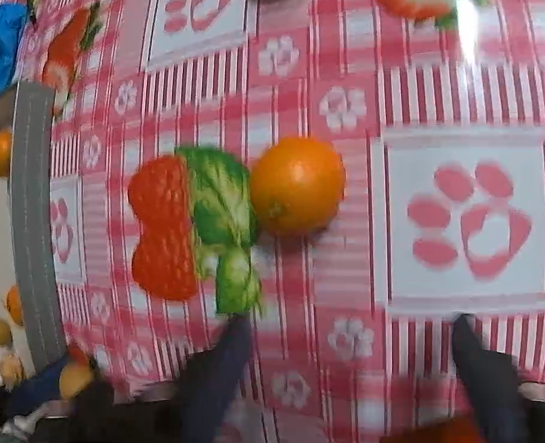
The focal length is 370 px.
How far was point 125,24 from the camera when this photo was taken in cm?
25.4

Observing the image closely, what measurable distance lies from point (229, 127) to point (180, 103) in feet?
0.15

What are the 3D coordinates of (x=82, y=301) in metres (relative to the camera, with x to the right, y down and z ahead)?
(-0.161, 0.064, 0.274)

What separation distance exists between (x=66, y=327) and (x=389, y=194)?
294 mm

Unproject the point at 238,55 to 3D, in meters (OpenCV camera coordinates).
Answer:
(-0.024, -0.099, 0.206)

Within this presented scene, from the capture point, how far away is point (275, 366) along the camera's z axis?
198 millimetres

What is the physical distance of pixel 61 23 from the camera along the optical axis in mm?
296

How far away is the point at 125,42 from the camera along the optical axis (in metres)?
0.25

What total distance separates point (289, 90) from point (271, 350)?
0.467ft

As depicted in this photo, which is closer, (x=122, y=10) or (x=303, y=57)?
(x=303, y=57)

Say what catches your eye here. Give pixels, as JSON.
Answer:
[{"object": "orange", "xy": [298, 186]}]

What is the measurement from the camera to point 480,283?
0.15 m

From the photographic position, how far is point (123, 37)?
254 millimetres

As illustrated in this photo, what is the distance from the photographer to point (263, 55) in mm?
198

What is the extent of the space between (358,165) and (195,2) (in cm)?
16.9

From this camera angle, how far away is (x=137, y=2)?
25.0 cm

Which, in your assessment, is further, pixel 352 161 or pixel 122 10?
pixel 122 10
